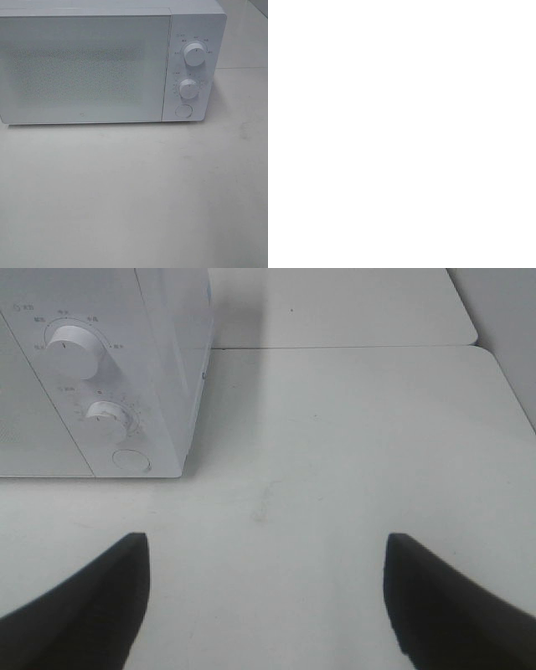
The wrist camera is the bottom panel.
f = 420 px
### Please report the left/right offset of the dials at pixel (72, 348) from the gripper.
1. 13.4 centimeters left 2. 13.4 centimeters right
1

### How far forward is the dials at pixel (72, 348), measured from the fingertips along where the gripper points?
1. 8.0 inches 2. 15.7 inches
1

